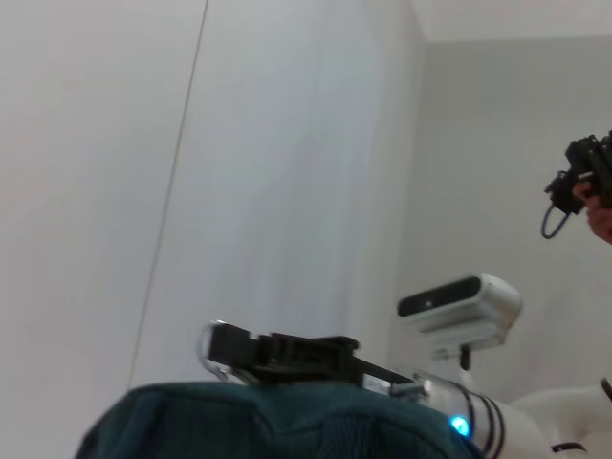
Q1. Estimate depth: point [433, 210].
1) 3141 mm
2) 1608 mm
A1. 2)

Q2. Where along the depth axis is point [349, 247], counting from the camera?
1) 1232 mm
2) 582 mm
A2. 1)

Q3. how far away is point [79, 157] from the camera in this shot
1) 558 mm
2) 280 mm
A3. 1)

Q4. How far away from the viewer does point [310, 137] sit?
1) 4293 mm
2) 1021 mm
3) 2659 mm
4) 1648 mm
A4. 2)

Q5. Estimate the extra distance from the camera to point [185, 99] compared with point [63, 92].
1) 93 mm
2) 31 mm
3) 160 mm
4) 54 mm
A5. 3)

